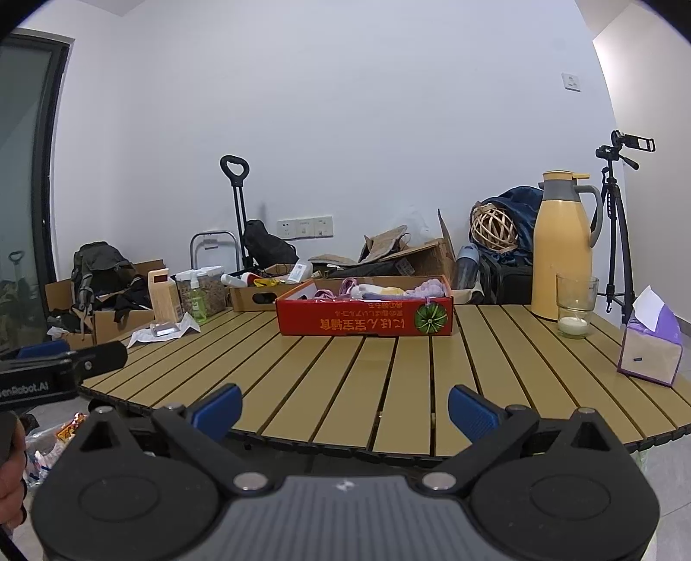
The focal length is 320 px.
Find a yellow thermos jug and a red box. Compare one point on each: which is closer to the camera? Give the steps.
Yellow thermos jug: pixel (565, 240), depth: about 50.8 cm
Red box: pixel (301, 316), depth: about 58.7 cm
Compare the depths: 50.8 < 58.7
Closer: yellow thermos jug
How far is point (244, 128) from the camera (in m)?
1.282
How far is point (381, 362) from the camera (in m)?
0.467
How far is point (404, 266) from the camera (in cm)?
93.3
